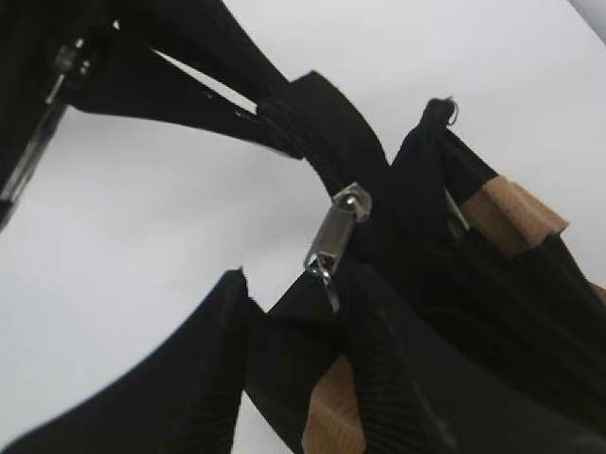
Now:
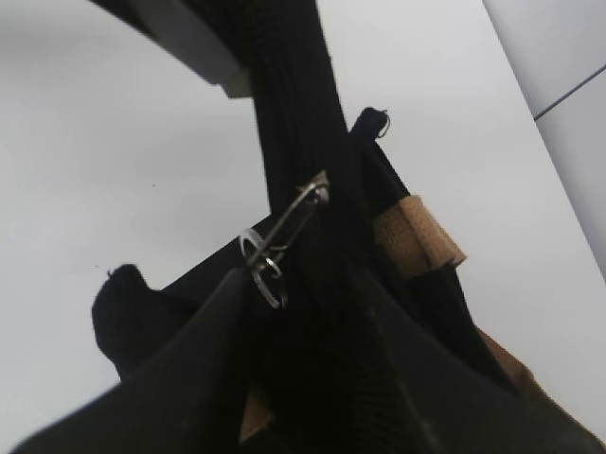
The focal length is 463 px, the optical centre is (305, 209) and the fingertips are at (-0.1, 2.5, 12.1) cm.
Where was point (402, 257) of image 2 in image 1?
[500, 238]
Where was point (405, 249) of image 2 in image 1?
[501, 230]
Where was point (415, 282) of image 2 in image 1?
[517, 260]
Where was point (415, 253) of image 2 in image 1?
[511, 234]
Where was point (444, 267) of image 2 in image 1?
[544, 242]
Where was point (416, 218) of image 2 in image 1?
[502, 199]
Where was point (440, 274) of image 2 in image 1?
[540, 250]
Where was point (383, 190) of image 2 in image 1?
[465, 176]
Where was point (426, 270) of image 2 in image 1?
[525, 249]
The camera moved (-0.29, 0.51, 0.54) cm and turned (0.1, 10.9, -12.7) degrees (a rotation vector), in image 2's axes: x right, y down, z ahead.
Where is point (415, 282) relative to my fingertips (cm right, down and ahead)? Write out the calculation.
Match in image 1: (517, 260)
Lens distortion: small
With the camera's turn undone = (517, 260) rotated by (-0.1, -10.9, 12.7) degrees = (404, 291)
Disparity in x = 404 − 415 = -11 px
Pixels from centre = 404 − 305 = 99 px
Depth = (focal length × move right − pixels from centre × move ahead) / disparity = (463 × (-0.29) − 99 × 0.54) / (-11) = (-134.27 − 53.46) / (-11) = -187.73 / (-11) = 17.1 cm
Right of the camera = (x − centre x) × depth / focal length = (415 − 305) × 17.1 / 463 = 4.1 cm
Down from the camera = (y − centre y) × depth / focal length = (282 − 209) × 17.1 / 463 = 2.7 cm
Offset = (right, down, depth) − fingertips = (4.1, 2.7, 17.1) − (-0.1, 2.5, 12.1) = (4.2, 0.2, 5.0) cm
Between the fingers? no
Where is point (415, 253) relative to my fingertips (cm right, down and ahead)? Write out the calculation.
Match in image 1: (511, 234)
Lens distortion: small, but the point shifts too little to triangulate reliably
Depth by eye ≈ 16.1 cm
Right of the camera = (x − centre x) × depth / focal length = (415 − 305) × 16.1 / 463 = 3.8 cm
Down from the camera = (y − centre y) × depth / focal length = (253 − 209) × 16.1 / 463 = 1.5 cm
Offset = (right, down, depth) − fingertips = (3.8, 1.5, 16.1) − (-0.1, 2.5, 12.1) = (3.9, -1.0, 4.0) cm
Between the fingers? no
